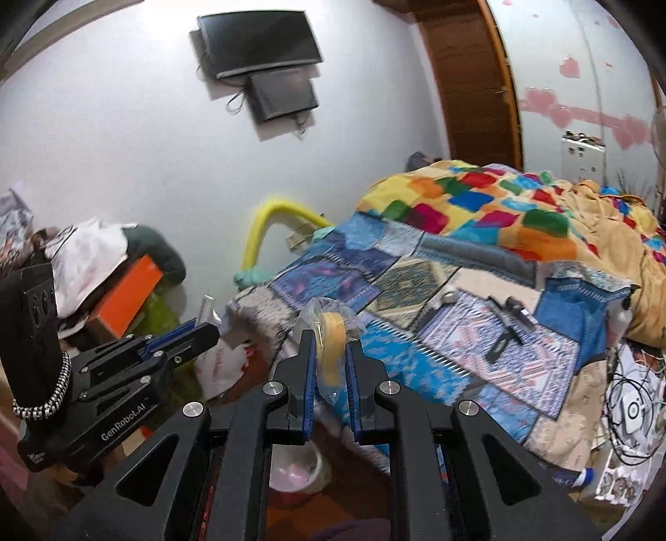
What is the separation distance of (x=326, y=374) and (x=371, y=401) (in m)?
0.05

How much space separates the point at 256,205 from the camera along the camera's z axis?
1.30 meters

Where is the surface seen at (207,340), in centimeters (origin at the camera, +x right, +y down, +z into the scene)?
(-8.1, 4.5, 16.0)

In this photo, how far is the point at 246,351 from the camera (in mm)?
1126

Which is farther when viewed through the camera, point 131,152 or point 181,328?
point 131,152

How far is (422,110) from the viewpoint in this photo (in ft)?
6.99

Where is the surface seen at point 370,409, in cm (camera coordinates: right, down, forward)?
(1.4, 4.2, 7.2)

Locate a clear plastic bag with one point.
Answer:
(331, 339)

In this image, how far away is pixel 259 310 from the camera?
626 mm

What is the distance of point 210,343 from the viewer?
0.532ft

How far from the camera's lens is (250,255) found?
4.313ft

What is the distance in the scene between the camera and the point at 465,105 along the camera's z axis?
2008mm

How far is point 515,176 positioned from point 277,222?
1.29m

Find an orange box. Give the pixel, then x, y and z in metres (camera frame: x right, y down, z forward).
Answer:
(125,300), at (-0.541, 0.066, 0.541)

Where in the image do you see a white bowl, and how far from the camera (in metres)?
[298, 470], 0.655 metres

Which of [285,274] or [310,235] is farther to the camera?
[310,235]

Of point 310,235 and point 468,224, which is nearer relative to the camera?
point 468,224

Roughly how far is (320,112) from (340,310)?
1.64 metres

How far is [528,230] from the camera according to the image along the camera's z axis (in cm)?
50.6

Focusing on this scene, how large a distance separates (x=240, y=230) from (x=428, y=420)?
133.6 cm
